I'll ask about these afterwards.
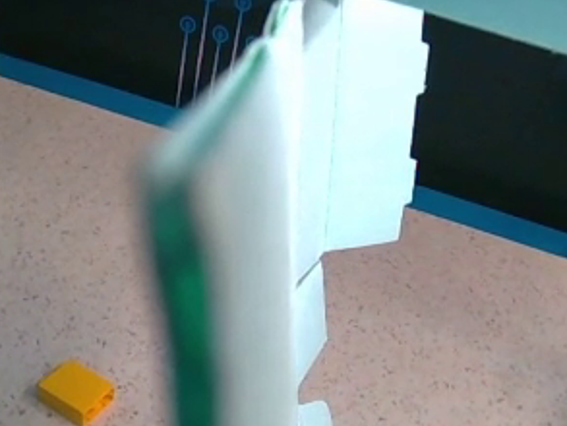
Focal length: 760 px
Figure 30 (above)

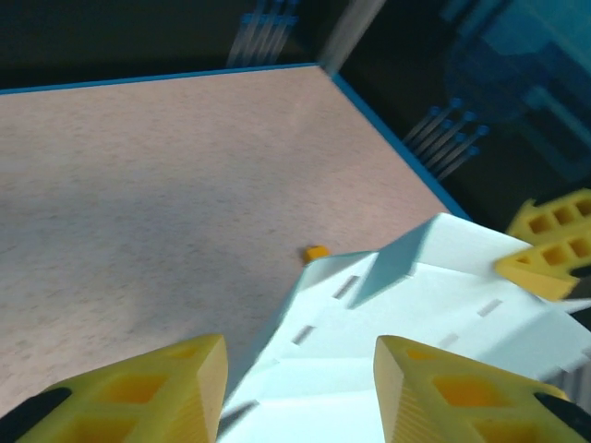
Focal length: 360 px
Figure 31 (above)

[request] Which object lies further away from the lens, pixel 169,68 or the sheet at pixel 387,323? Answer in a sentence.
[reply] Of pixel 169,68 and the sheet at pixel 387,323, the more distant from the viewpoint is pixel 169,68.
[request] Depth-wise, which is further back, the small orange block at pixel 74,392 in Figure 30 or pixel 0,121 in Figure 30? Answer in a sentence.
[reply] Comparing the small orange block at pixel 74,392 in Figure 30 with pixel 0,121 in Figure 30, the object at greater depth is pixel 0,121 in Figure 30.
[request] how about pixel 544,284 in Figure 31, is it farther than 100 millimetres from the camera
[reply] yes
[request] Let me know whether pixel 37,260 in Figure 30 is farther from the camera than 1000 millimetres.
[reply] no
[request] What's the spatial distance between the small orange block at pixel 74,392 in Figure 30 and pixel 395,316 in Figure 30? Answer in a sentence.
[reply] The Euclidean distance from the small orange block at pixel 74,392 in Figure 30 to pixel 395,316 in Figure 30 measures 272 millimetres.
